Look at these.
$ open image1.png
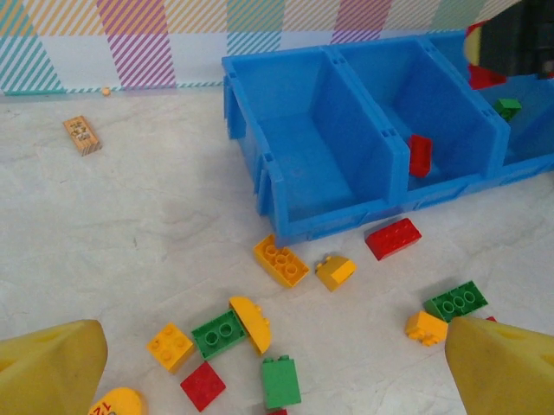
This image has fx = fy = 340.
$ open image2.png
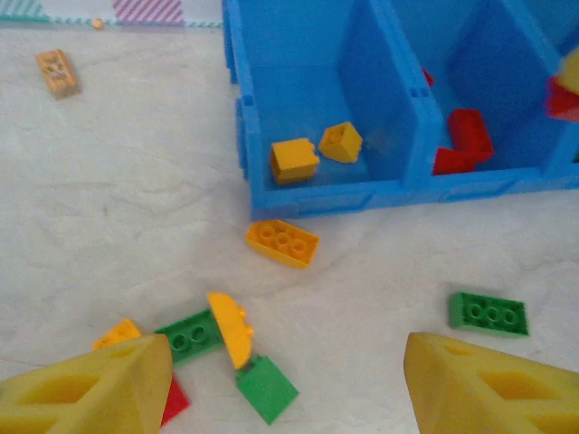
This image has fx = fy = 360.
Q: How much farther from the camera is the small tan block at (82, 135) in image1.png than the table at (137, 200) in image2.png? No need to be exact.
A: 110 millimeters
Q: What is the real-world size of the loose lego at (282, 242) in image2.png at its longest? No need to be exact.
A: 64 millimeters
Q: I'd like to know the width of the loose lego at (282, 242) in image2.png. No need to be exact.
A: 35 millimeters
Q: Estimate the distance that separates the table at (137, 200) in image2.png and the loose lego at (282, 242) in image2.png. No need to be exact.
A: 152 millimeters
